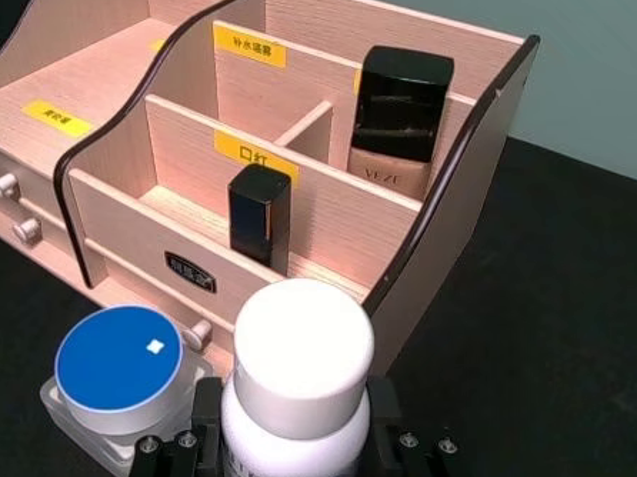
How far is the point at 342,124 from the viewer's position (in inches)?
12.12

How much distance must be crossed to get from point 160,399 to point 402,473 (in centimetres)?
12.0

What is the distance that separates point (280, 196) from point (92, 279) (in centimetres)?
15.5

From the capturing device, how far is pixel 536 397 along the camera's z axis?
29.5 cm

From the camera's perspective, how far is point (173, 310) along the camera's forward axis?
0.29 meters

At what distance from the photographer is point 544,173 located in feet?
1.42

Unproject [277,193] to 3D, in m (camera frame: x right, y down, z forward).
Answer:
(-0.016, -0.017, 0.214)

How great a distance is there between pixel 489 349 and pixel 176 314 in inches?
6.68

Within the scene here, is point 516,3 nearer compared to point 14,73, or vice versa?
point 14,73

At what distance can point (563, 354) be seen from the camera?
314mm

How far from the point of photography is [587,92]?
434 millimetres

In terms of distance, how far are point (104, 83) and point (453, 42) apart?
0.21m

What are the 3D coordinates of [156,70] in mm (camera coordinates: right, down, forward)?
(-87, -90, 291)

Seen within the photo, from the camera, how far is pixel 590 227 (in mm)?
390

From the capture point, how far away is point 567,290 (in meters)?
0.35

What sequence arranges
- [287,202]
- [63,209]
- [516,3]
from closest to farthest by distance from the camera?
[287,202] → [63,209] → [516,3]

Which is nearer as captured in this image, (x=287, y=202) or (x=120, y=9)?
(x=287, y=202)

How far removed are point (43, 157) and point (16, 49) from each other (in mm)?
97

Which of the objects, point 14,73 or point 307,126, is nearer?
point 307,126

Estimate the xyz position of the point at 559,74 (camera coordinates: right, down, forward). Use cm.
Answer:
(18.0, -12.4, 43.6)

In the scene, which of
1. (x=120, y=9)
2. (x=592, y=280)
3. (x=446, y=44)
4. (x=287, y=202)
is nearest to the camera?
(x=287, y=202)

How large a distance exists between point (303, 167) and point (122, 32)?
223mm

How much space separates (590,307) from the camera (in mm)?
340
